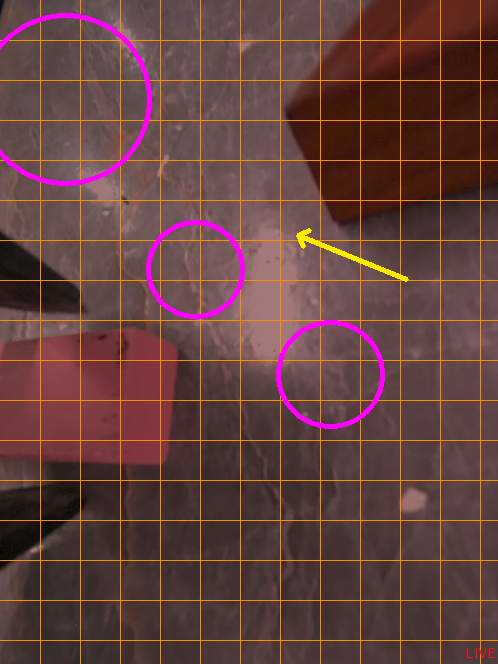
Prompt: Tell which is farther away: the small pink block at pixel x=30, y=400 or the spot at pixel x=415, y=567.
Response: The small pink block at pixel x=30, y=400.

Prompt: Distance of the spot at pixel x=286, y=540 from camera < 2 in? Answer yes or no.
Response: No.

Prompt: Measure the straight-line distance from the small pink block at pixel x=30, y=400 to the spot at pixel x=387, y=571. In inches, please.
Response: 3.1 in.

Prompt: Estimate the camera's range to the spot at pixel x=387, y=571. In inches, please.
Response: 2.3 in.

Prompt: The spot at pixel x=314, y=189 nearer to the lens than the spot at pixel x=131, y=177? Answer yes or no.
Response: Yes.

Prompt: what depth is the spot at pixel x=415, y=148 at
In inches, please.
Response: 2.8 in.

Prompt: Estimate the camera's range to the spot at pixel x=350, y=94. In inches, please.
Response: 2.6 in.

